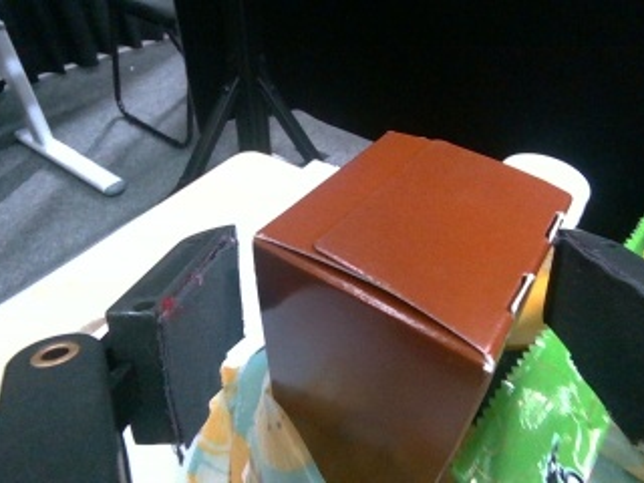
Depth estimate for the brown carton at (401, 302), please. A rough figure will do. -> 9 cm
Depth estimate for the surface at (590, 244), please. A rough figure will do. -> 8 cm
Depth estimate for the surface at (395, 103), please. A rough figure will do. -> 117 cm
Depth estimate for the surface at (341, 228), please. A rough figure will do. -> 10 cm
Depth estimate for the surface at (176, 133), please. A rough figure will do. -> 161 cm
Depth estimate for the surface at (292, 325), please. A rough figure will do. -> 9 cm
